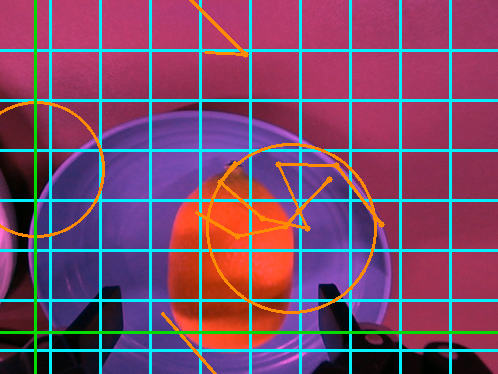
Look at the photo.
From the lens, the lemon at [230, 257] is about 140 mm away.
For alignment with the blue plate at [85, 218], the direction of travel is left.
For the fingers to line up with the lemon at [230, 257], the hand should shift 5 mm right.
